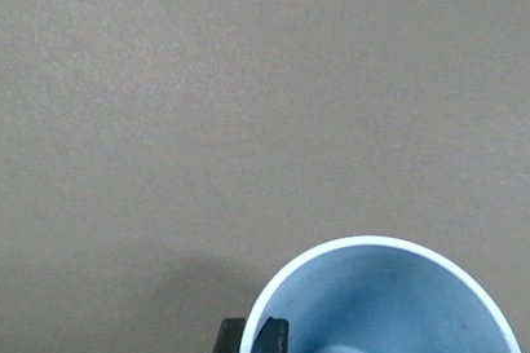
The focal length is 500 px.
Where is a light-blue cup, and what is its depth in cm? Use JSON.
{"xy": [379, 310], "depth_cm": 18.3}
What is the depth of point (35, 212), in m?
0.247
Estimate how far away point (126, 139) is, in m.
0.252
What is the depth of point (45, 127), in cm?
25.1
